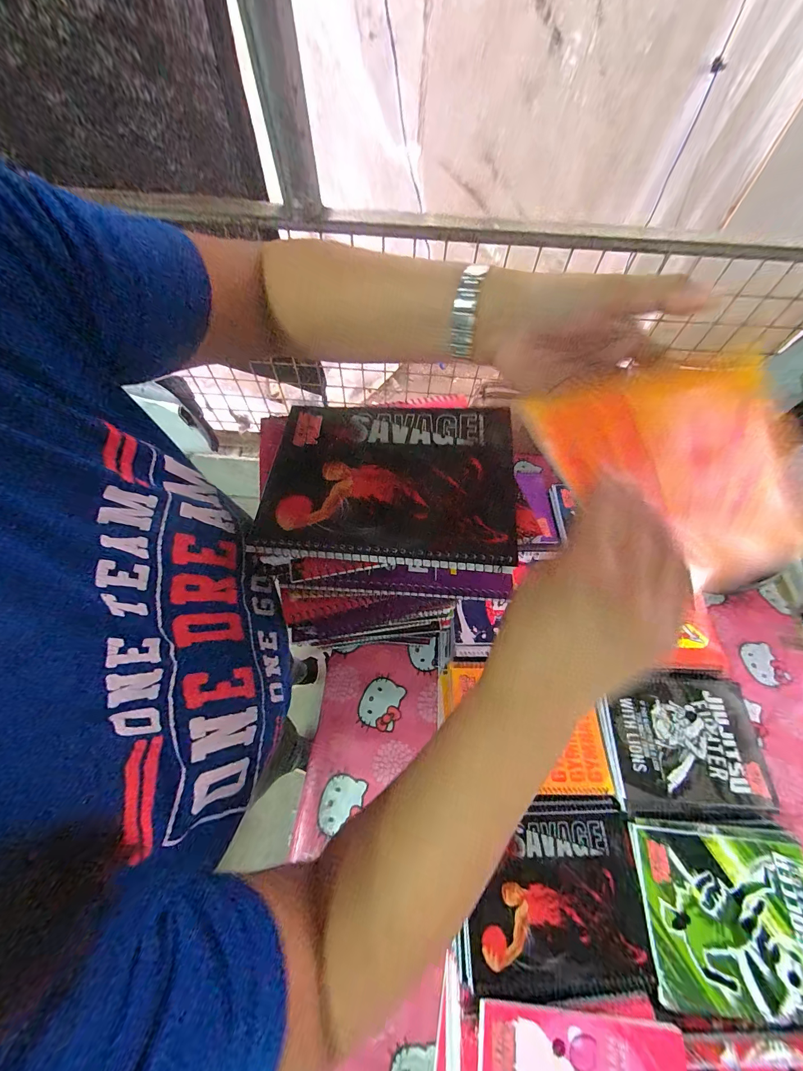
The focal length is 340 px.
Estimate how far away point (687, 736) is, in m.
0.460
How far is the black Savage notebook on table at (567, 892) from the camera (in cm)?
39.4
